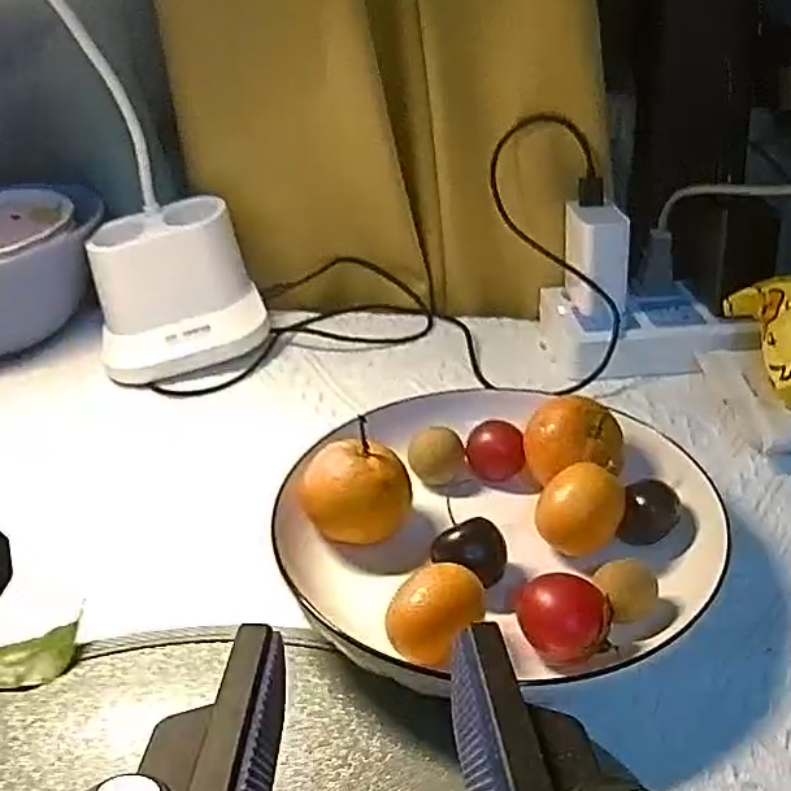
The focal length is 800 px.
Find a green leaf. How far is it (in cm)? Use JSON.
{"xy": [34, 663], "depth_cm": 28.2}
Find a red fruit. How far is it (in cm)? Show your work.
Pixel: (560, 609)
Endpoints: (530, 642), (598, 588)
Span in the image = sqrt((598 - 530)^2 + (642 - 588)^2) = 87 px
True span: about 2.9 cm
Distance from the camera = focal length * true span / span in the image = 800 * 2.9 / 87 = 26.7 cm
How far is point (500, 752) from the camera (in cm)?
8.9
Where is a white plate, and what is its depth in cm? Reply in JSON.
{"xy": [344, 586], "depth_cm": 30.5}
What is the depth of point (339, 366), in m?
0.464
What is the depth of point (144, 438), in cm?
41.1
